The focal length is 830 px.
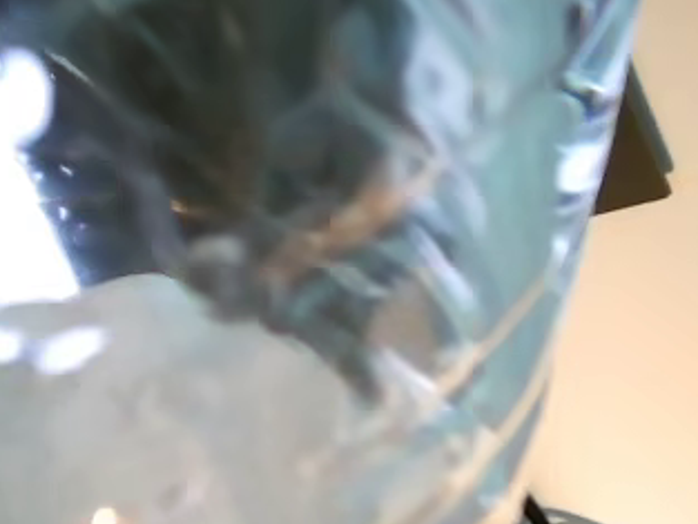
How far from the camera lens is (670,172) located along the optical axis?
0.243 meters

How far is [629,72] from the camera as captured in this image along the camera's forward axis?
0.740ft

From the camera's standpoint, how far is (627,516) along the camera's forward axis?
12.85 inches

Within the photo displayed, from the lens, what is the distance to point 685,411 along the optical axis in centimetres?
27.9

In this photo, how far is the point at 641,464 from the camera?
1.006 feet

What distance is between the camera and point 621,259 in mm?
272

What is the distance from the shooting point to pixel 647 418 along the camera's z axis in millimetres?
295
